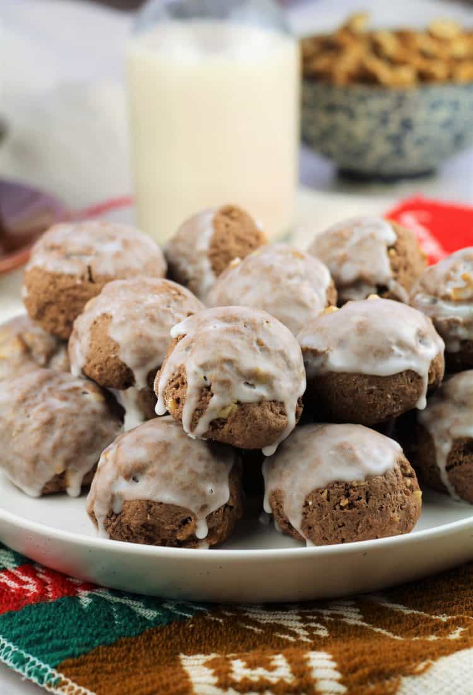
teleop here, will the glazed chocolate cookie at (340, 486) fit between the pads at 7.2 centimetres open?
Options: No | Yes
Yes

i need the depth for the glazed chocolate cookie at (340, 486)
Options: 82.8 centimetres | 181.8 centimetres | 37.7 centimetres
37.7 centimetres

